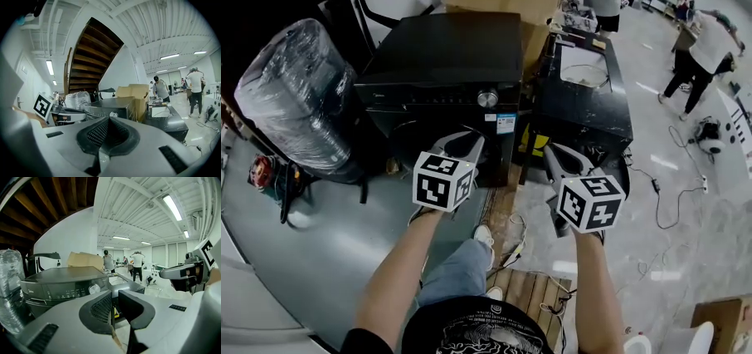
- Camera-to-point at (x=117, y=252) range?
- approx. 5.28 m
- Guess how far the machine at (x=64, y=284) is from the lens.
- approx. 0.24 m
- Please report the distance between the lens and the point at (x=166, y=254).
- approx. 3.49 m
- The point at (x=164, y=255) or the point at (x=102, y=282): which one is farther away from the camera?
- the point at (x=164, y=255)
